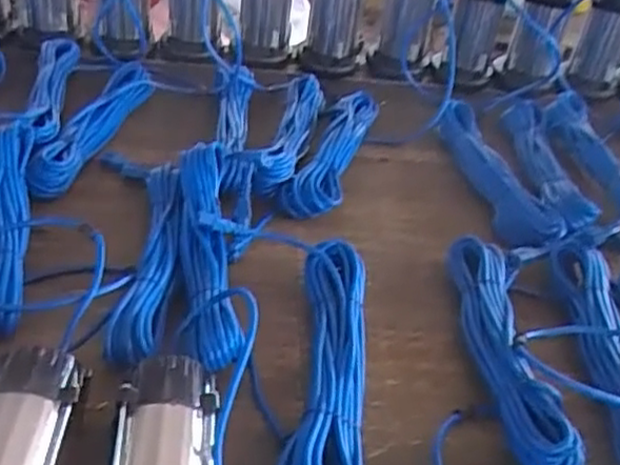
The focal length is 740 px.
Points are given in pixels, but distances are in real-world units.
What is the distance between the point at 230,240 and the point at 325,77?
1.711 ft

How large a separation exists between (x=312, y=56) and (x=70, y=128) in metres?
0.468

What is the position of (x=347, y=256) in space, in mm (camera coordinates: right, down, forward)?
(44, 28, 864)

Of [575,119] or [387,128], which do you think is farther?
[387,128]

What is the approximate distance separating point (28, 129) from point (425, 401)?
61.7cm

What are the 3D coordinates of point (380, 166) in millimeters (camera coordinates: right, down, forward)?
(106, -99, 1122)

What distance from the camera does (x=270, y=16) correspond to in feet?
4.296

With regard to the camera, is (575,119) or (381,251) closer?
(381,251)

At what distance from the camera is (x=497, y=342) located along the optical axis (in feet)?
2.646

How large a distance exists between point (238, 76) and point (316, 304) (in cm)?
49.1

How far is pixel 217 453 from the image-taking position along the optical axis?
1.989ft

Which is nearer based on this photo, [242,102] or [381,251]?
[381,251]

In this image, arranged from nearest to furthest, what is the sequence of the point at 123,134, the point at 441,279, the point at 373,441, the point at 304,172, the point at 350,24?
the point at 373,441 → the point at 441,279 → the point at 304,172 → the point at 123,134 → the point at 350,24

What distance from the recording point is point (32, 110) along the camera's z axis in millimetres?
1104

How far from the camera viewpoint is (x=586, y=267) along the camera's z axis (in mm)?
891

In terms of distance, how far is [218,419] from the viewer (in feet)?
2.030

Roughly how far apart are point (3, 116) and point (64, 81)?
0.561 feet

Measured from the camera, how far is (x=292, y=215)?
1.006 metres

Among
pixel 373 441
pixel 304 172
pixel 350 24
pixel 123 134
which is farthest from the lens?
pixel 350 24

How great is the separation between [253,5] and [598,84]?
64.6 cm

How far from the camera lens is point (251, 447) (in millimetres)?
704

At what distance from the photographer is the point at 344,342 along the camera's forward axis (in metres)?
0.766

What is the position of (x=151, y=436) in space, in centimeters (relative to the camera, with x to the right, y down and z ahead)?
(-13.5, 17.4, 62.5)
